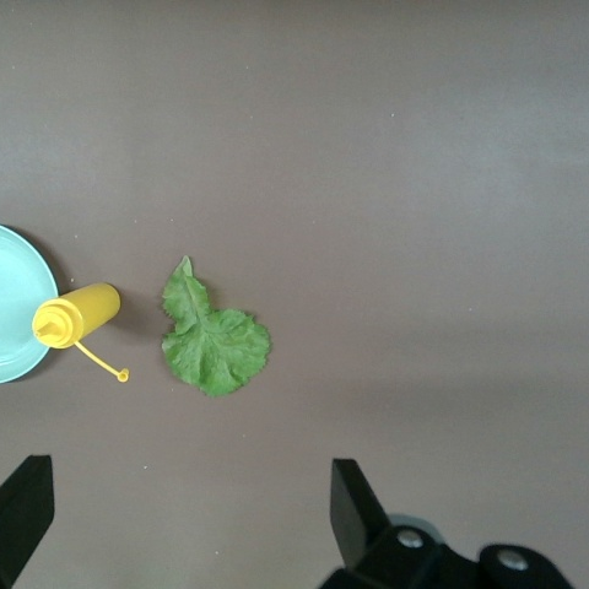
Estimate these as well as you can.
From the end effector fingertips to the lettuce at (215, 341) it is 41 cm.
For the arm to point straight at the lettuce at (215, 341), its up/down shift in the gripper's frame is 4 cm down.
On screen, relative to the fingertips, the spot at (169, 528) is lower.
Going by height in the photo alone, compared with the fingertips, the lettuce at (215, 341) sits higher.
